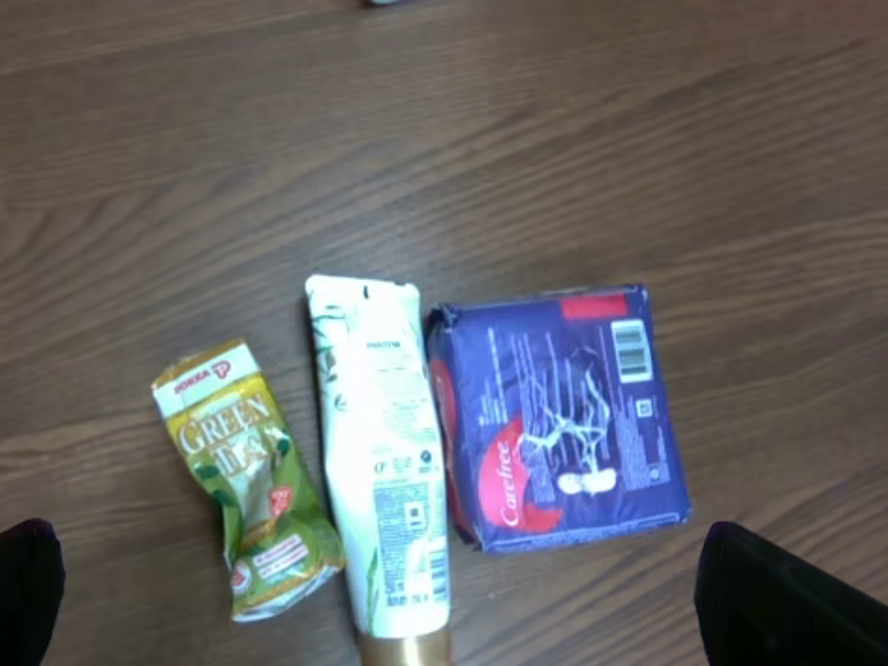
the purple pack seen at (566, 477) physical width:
12 cm
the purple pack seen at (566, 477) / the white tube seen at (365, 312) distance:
13 cm
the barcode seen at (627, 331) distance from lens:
32 cm
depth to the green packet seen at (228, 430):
30 cm
